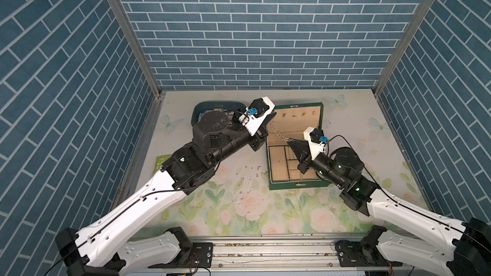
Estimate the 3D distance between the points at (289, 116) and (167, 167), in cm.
55.7
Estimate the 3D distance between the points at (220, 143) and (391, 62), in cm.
101.0
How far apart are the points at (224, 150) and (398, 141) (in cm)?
94.7
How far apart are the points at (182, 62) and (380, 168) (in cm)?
101.2
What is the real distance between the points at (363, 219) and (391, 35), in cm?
77.6
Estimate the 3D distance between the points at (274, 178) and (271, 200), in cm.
8.3
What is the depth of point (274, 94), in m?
1.240
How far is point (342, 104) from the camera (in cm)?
118.7
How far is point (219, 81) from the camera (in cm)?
122.4
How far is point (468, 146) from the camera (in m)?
0.733
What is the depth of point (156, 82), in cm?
122.2
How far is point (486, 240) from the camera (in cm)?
42.8
